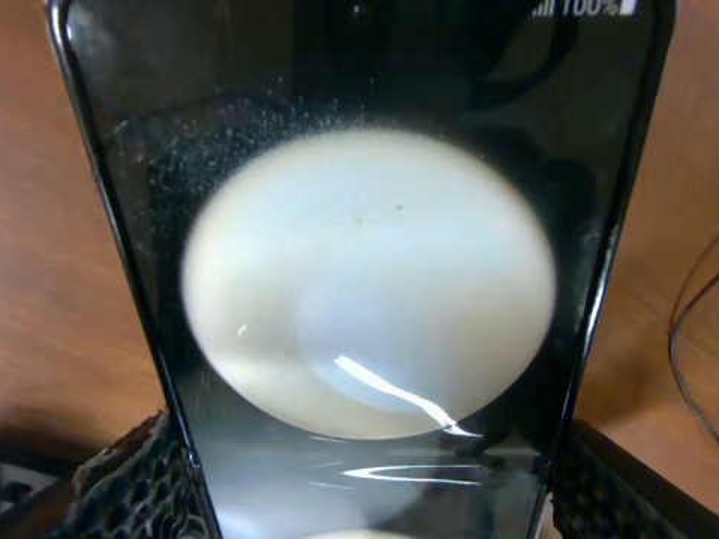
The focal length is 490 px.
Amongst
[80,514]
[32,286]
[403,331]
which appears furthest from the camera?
[32,286]

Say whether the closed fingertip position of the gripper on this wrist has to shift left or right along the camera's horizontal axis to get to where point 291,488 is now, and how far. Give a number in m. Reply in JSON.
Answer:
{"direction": "left", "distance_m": 0.017}

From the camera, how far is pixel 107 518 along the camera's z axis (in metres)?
0.064

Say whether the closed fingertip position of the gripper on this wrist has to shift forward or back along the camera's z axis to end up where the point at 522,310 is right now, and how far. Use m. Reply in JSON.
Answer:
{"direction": "back", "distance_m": 0.017}

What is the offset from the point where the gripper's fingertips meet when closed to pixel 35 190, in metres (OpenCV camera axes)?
(-0.226, -0.088, 0.247)

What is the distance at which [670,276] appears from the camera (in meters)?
0.488

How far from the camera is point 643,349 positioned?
1.636 ft

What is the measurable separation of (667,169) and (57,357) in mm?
557

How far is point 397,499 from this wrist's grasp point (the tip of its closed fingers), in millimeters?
15

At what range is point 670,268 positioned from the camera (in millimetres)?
486

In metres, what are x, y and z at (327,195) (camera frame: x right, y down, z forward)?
(-0.005, -0.011, 0.072)

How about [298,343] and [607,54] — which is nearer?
[607,54]

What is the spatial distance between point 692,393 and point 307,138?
62.1 centimetres

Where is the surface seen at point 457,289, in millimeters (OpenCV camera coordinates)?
(16, 3, 77)

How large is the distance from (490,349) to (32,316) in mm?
378

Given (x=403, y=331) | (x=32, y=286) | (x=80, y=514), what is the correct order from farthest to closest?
(x=32, y=286) > (x=403, y=331) > (x=80, y=514)

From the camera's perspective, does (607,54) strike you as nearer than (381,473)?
Yes

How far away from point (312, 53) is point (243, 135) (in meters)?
0.015

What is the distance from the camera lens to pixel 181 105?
0.224ft

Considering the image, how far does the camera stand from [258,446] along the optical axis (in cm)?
9.4

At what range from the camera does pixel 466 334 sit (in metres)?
0.080

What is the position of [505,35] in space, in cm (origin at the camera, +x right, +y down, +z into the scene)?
(1.9, -3.0, 6.1)

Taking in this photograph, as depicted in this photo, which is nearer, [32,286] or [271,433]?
[271,433]

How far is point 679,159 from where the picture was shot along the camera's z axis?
0.462 meters

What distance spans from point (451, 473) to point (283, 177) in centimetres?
6.6

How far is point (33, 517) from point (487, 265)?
0.070 meters

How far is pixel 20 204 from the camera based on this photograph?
13.45 inches
